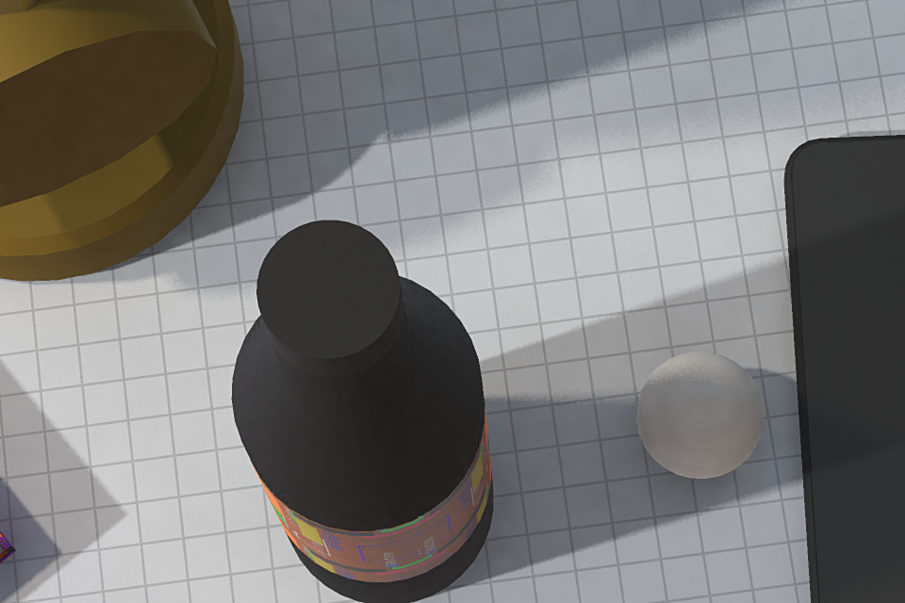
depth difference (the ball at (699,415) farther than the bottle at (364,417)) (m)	0.142
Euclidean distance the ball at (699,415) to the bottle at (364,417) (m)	0.167
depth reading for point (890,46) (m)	0.873
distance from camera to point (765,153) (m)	0.866
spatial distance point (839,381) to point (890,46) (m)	0.105
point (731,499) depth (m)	0.840
